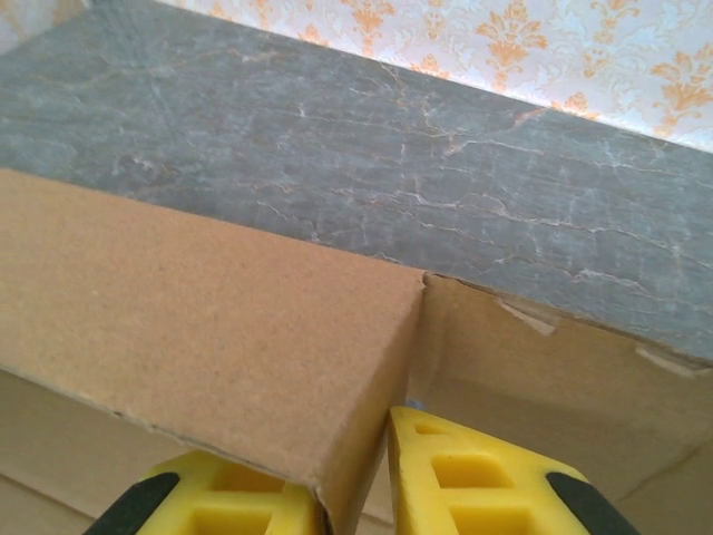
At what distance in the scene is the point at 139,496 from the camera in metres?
0.059

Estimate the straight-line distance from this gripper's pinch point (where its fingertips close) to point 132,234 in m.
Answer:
0.072

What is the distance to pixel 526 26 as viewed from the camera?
0.354m

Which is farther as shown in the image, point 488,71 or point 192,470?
point 488,71

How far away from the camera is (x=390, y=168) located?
1.096 feet

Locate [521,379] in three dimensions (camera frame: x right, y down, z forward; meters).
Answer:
(0.045, 0.033, 0.122)

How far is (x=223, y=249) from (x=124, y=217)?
0.031 meters

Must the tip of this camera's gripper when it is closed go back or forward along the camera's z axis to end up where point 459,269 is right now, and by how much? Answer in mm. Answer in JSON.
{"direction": "forward", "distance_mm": 184}

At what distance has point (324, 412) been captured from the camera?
6.8 centimetres

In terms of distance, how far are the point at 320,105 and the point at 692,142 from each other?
0.305m

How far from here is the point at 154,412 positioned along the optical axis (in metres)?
0.068

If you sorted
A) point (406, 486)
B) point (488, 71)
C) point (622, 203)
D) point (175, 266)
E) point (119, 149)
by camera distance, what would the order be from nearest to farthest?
point (406, 486) < point (175, 266) < point (622, 203) < point (119, 149) < point (488, 71)

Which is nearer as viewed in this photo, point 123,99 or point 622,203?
point 622,203

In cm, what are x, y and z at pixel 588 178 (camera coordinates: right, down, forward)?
(16.6, -6.2, 31.5)

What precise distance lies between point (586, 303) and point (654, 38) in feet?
0.698

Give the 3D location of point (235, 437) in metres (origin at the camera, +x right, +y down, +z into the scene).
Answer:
(-0.019, 0.026, 0.064)

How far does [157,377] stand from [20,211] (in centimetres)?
7.4

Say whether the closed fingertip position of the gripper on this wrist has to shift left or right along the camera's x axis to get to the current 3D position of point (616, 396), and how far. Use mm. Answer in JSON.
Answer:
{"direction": "right", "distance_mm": 68}

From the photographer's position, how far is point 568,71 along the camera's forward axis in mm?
362

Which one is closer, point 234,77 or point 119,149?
point 119,149

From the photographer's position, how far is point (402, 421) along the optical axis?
0.082 metres

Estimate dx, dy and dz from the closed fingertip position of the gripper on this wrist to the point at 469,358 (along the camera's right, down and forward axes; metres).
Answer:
(0.030, -0.008, 0.030)

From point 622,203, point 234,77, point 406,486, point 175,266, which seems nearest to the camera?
point 406,486

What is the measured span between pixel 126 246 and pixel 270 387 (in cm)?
5.6

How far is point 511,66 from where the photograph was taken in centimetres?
38.5

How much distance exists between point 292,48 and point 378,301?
431 mm

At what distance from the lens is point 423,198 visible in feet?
1.030
